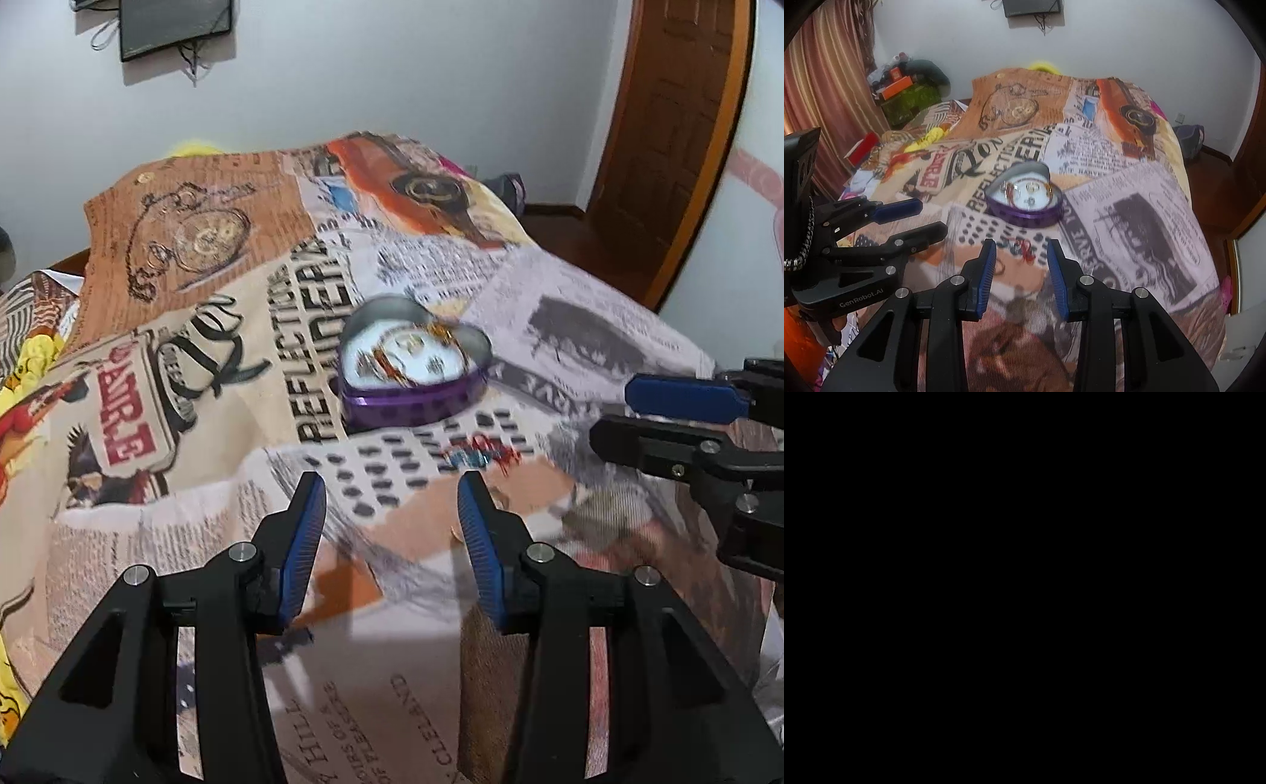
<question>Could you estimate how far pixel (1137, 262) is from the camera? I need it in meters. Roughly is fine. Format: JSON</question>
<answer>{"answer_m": 0.18}</answer>
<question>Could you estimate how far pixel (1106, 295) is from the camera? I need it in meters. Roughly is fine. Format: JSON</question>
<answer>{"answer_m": 0.07}</answer>
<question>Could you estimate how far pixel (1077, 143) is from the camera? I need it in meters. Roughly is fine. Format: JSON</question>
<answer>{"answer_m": 0.33}</answer>
